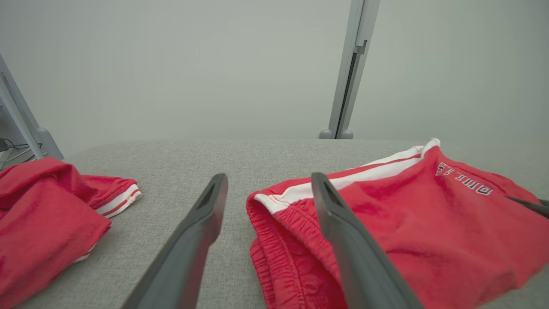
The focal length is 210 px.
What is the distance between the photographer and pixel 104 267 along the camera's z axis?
0.545ft

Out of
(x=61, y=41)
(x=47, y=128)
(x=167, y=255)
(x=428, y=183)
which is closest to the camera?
(x=167, y=255)

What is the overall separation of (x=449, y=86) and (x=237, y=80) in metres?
0.639

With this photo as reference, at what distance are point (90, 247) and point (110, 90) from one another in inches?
25.36

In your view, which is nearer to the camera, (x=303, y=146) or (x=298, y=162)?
(x=298, y=162)

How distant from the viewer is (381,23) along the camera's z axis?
0.535 m

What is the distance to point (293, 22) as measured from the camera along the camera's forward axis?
1.750 ft

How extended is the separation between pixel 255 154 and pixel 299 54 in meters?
0.394

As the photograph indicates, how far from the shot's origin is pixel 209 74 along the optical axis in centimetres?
60.1

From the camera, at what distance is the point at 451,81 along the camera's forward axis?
613mm

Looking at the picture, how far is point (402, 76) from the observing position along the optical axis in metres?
0.609

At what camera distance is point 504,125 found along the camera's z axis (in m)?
0.691

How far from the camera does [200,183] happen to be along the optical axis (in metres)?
0.257

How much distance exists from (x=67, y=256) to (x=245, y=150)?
23.6 centimetres

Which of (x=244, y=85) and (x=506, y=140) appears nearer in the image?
(x=244, y=85)

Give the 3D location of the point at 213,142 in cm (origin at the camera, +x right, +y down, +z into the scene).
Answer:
(-10.6, -3.6, 36.9)

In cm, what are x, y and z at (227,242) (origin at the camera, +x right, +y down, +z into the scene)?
(-4.2, 7.0, 18.6)

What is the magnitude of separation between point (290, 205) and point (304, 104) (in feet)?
1.807

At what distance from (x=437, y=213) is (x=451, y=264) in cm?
7.5

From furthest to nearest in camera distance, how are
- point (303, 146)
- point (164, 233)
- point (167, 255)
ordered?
point (303, 146) > point (164, 233) > point (167, 255)

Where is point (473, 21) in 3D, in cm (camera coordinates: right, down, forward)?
(52.5, -37.5, 52.4)

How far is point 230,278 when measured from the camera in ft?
0.527

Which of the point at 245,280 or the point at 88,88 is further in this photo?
the point at 88,88
